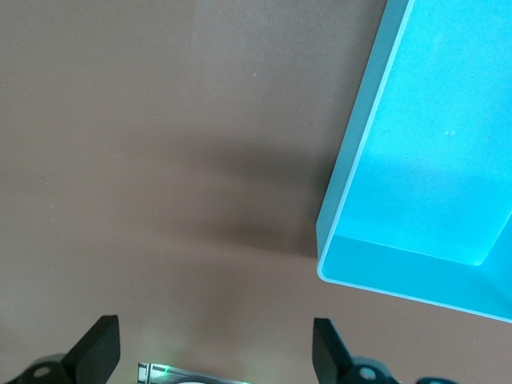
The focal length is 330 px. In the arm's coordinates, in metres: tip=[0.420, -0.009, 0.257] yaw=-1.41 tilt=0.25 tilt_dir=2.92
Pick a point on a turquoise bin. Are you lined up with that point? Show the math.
Turquoise bin: at (414, 225)
Spot straight below the gripper: (249, 183)
Offset right in the picture ≈ 0.205 m
Offset up in the picture ≈ -0.052 m
Picture right, in the arm's axes = (cos(yaw), sin(yaw)) = (cos(-1.41), sin(-1.41)) = (0.160, -0.987)
Picture up, in the arm's axes = (-sin(yaw), cos(yaw)) = (0.987, 0.160)
Move = offset right × picture right + offset up × picture up = 0.205 × (0.160, -0.987) + (-0.052) × (0.987, 0.160) = (-0.019, -0.211) m
New position = tip + move = (0.420, -0.009) + (-0.019, -0.211) = (0.401, -0.220) m
Length of the move = √((-0.019)² + (-0.211)²) = 0.212 m
Lined up (within 0.02 m)? 0.212 ≥ 0.02, so no
